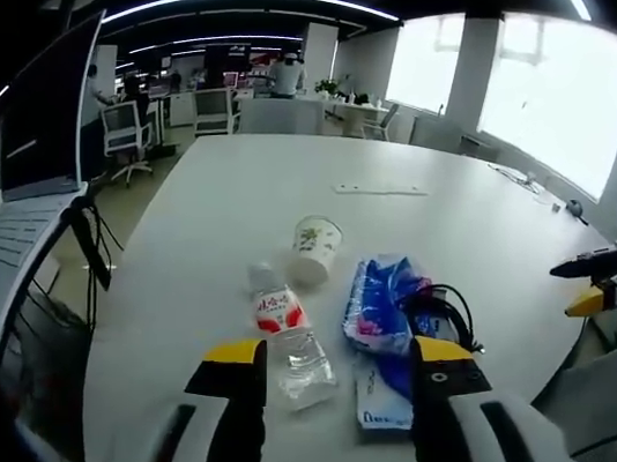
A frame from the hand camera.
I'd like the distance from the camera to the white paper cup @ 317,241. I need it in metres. About 0.319 metres.
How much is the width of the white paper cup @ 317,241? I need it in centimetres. About 5.5 centimetres.
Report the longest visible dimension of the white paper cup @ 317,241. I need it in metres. About 0.100 metres.
